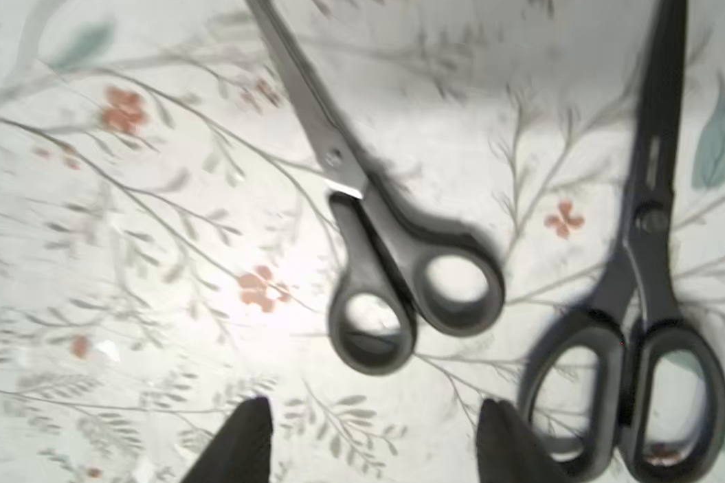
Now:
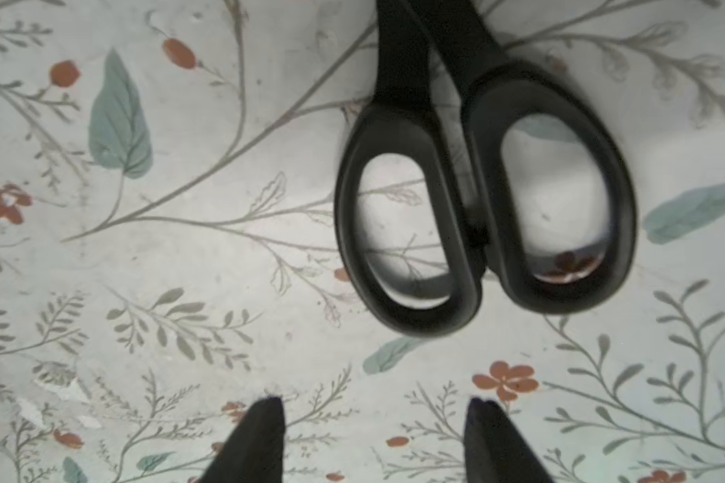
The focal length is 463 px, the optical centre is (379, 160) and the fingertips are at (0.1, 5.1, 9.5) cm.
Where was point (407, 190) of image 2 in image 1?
[572, 371]
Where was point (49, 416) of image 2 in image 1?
[160, 480]
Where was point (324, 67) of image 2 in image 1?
[556, 279]
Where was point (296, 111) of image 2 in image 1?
[525, 299]
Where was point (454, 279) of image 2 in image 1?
[588, 443]
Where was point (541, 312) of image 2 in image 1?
out of view
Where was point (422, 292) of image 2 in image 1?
[554, 446]
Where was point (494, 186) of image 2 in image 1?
[646, 387]
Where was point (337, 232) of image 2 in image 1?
[522, 387]
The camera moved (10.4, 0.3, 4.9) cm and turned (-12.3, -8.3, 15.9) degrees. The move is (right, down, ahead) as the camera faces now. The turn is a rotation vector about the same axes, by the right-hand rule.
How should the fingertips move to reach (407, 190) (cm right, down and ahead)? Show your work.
Same point in image 1: (572, 371)
Lens distortion: small
With the camera's turn undone = (572, 371) rotated by (12.3, 8.3, -15.9) degrees = (680, 203)
Disparity in x = 680 - 407 = 273 px
Pixels from centre = 680 - 379 = 301 px
Depth = (focal length * move right - pixels from centre * move ahead) / disparity = (463 * 10.4 - 301 * 4.9) / 273 = (4815.2 - 1474.9) / 273 = 3340.3 / 273 = 12.2 cm
Right of the camera = (x - centre x) * depth / focal length = (407 - 379) * 12.2 / 463 = 0.7 cm
Down from the camera = (y - centre y) * depth / focal length = (190 - 160) * 12.2 / 463 = 0.8 cm
From the fingertips = (right, down, depth) - fingertips = (0.7, 0.8, 12.2) - (0.1, 5.1, 9.5) = (0.6, -4.3, 2.7) cm
Would closing now pinch that exact spot? no
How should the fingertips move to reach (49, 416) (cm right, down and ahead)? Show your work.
Same point in image 1: (160, 480)
Lens distortion: small
With the camera's turn undone = (160, 480) rotated by (12.3, 8.3, -15.9) degrees = (324, 372)
Disparity in x = 324 - 49 = 275 px
Pixels from centre = 324 - 379 = -55 px
Depth = (focal length * move right - pixels from centre * move ahead) / disparity = (463 * 10.4 - (-55) * 4.9) / 275 = (4815.2 - (-269.5)) / 275 = 5084.7 / 275 = 18.5 cm
Right of the camera ~ -13.2 cm
Down from the camera ~ 9.6 cm
From the fingertips = (right, down, depth) - fingertips = (-13.2, 9.6, 18.5) - (0.1, 5.1, 9.5) = (-13.3, 4.5, 9.0) cm
Would closing now pinch that exact spot? no
